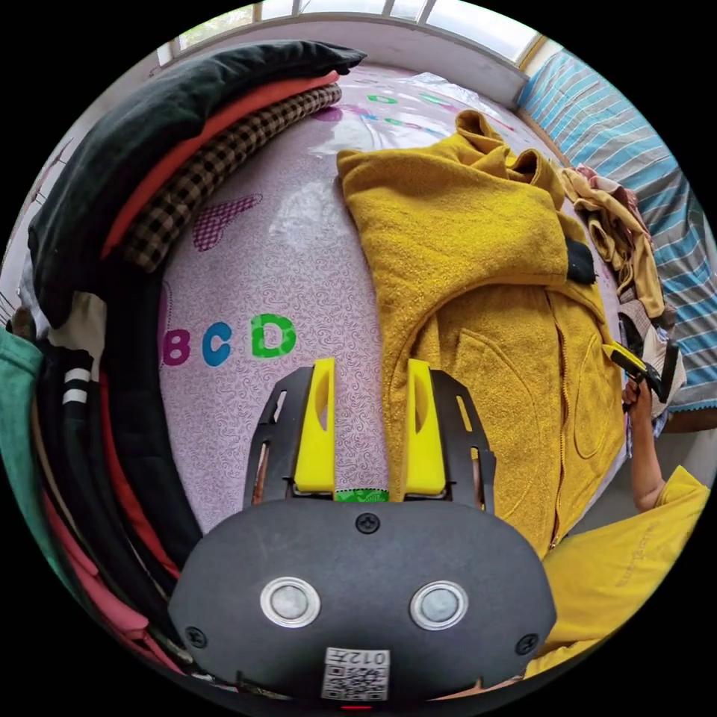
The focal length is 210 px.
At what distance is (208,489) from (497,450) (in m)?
0.334

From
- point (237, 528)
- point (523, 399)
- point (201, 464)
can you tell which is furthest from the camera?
point (523, 399)

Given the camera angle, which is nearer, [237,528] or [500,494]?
[237,528]

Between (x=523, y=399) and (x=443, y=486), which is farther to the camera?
(x=523, y=399)

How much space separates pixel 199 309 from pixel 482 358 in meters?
0.324

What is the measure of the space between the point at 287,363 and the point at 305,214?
185 millimetres

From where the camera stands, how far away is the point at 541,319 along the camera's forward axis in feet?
0.783

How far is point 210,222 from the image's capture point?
0.672 ft

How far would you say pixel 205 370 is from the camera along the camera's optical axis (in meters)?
0.185

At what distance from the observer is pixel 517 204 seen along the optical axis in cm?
19.4

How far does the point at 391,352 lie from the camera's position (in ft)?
0.631

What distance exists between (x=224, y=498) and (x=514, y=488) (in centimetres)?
35.9

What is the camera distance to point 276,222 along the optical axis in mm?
207

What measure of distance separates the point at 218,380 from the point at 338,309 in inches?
5.68

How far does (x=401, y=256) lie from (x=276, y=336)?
146 mm

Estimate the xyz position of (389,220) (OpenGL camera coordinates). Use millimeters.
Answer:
(30, 154, -196)

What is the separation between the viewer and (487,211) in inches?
7.81

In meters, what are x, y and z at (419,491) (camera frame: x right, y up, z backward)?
(0.019, -0.043, -0.062)

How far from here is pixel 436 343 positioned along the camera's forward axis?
19.4cm

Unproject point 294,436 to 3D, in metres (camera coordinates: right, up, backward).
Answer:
(-0.026, -0.028, -0.077)

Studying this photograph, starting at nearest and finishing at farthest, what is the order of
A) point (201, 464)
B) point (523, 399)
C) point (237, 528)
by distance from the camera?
1. point (237, 528)
2. point (201, 464)
3. point (523, 399)

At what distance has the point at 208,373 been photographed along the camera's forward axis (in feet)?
0.605
